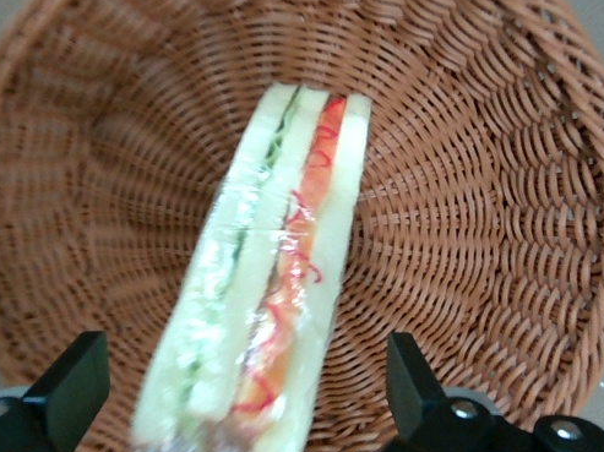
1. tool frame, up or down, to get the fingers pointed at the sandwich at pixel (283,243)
You'd move up.
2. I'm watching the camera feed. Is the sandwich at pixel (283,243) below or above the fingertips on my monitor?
The sandwich at pixel (283,243) appears above the fingertips in the picture.
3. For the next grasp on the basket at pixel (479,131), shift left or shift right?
Right, I think.
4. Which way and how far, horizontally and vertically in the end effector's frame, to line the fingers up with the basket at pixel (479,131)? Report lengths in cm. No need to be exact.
It's 11 centimetres to the right and 7 centimetres up in the gripper's frame.
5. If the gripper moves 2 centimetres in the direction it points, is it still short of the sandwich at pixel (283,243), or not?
no
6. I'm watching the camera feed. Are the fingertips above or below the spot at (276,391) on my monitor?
The fingertips appear above the spot at (276,391) in the image.
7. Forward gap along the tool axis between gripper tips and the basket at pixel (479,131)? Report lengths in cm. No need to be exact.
About 8 centimetres along the axis.
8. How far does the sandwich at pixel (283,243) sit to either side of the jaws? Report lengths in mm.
From here, 11 millimetres to the right.
